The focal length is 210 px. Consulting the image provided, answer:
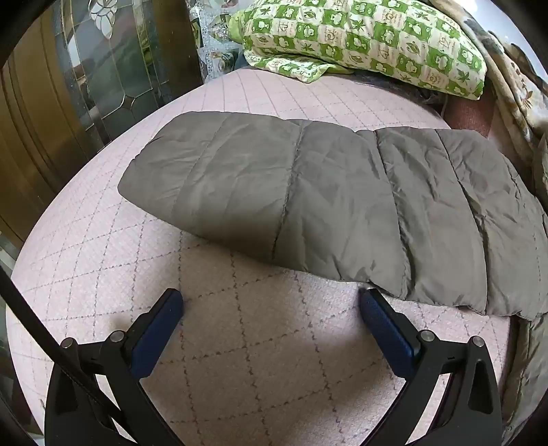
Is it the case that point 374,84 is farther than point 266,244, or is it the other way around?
point 374,84

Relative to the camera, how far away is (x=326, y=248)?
0.11 meters

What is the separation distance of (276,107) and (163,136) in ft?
0.53

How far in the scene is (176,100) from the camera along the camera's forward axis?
325 mm

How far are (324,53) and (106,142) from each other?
693 millimetres

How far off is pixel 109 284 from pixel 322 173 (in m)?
0.17

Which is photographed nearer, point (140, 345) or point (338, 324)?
point (140, 345)

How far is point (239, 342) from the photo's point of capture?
9.3cm

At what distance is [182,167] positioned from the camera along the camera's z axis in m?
0.14

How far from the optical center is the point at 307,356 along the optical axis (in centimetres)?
8.8

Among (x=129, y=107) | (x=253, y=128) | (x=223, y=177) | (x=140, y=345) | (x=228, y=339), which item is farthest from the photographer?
(x=129, y=107)

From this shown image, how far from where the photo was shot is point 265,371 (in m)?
0.08

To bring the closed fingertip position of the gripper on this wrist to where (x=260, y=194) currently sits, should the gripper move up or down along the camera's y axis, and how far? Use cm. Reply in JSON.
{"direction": "up", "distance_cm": 5.6}

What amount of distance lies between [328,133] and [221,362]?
0.618ft

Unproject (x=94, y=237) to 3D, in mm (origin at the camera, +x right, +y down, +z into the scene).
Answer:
(-155, 7, 134)

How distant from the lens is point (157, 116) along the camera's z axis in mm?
284

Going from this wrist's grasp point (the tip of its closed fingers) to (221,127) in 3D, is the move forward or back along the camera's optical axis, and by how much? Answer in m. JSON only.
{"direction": "forward", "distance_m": 0.042}

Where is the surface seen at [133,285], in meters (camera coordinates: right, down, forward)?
(-0.089, 0.036, 0.110)

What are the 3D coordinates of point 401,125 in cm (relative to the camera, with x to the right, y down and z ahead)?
(18.3, -14.9, 23.4)

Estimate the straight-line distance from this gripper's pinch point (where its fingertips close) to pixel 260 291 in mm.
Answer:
21

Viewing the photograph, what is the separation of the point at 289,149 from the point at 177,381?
0.556 feet

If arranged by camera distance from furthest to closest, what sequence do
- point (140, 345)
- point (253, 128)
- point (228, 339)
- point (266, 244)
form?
point (253, 128) > point (266, 244) > point (228, 339) > point (140, 345)

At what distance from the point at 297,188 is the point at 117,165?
224 millimetres

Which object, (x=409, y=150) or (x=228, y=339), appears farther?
(x=409, y=150)

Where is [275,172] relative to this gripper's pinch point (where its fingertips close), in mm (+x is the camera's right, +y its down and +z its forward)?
(2, -73, 8)

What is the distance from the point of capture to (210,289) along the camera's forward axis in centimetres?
11.1

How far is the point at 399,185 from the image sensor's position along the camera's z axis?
12.6 cm
